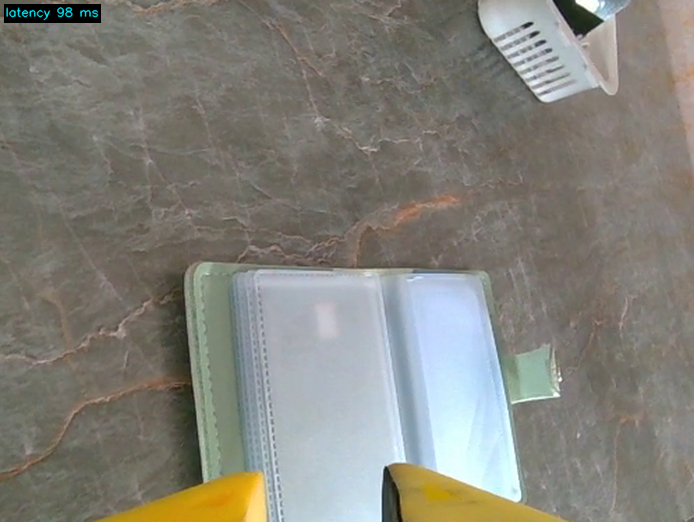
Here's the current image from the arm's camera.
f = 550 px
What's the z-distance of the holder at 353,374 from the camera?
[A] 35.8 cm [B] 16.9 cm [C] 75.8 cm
[B] 16.9 cm
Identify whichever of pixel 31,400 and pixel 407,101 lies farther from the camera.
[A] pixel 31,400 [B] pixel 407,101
[B] pixel 407,101
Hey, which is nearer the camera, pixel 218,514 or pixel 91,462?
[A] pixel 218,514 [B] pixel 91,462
[A] pixel 218,514
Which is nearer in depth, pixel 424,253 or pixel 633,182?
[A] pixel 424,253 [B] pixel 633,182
[A] pixel 424,253
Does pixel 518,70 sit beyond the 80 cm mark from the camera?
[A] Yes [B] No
[B] No
